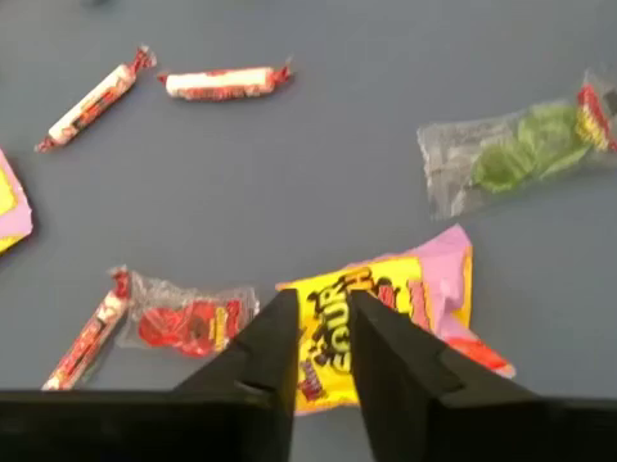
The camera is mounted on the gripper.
depth of the candy near (399, 279) ... 0.153 meters
line length the point at (124, 345) to the candy near (399, 279) ... 0.138 meters
direct distance the point at (122, 367)–the point at (39, 258) ... 0.091 meters
viewer distance to the point at (122, 367) ... 0.199 meters
the point at (386, 420) vs the point at (124, 345) farther ... the point at (124, 345)
the point at (386, 420) ↔ the point at (188, 254) distance ... 0.147 meters
depth at the point at (58, 348) ... 0.214 meters
